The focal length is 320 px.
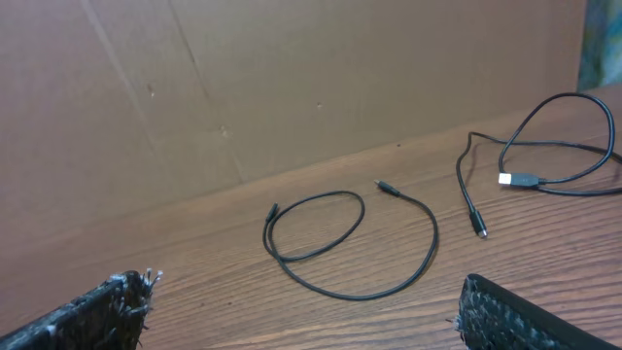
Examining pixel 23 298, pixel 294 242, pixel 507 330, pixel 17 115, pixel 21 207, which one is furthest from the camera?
pixel 21 207

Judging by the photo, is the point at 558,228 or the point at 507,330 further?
the point at 558,228

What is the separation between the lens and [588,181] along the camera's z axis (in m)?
0.362

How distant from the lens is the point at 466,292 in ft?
0.305

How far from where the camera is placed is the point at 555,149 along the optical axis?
0.439 meters

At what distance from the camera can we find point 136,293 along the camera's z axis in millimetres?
88

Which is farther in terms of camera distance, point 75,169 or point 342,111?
point 75,169

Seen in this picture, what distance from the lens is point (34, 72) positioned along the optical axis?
56.6 centimetres

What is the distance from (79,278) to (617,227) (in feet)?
2.317

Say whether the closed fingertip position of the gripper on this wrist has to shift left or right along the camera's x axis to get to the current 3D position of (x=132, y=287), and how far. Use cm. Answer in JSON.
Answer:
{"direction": "left", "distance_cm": 4.8}

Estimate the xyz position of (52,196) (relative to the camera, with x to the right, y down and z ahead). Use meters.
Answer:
(-0.549, 0.051, 0.671)

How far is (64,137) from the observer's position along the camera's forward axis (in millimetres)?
618

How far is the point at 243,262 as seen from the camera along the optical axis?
0.420 meters

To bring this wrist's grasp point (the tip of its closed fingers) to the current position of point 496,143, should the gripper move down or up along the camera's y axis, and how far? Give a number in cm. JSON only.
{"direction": "up", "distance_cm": 8.3}

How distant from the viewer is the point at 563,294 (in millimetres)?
256

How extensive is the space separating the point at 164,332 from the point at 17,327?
0.870 feet

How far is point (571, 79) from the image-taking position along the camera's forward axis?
565 mm

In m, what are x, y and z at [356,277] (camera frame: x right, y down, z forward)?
(0.052, 0.112, 0.338)

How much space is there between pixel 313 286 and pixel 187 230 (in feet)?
0.965

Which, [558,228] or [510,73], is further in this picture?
[510,73]

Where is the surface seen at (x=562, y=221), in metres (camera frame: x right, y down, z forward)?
(0.264, 0.050, 0.324)

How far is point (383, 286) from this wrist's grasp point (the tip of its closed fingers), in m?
0.248

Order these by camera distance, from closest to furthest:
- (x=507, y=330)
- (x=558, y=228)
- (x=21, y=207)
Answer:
(x=507, y=330) < (x=558, y=228) < (x=21, y=207)

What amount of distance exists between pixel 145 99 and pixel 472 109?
0.616m

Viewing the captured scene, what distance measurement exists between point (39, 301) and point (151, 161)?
288 millimetres

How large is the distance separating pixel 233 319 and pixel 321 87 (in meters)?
0.410

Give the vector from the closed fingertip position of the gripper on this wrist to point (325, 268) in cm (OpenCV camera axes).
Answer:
(2.0, 7.5, 26.9)
